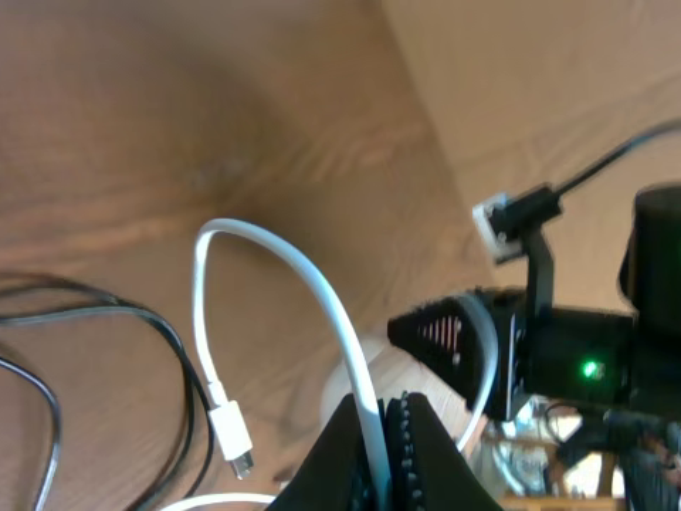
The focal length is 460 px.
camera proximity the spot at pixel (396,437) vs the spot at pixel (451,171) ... The spot at pixel (396,437).
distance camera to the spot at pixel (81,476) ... 0.32 m.
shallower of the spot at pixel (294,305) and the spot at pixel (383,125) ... The spot at pixel (294,305).
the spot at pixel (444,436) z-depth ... 0.07 m.
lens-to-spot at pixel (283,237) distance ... 0.51 m.
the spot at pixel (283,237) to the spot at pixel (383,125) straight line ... 0.31 m.
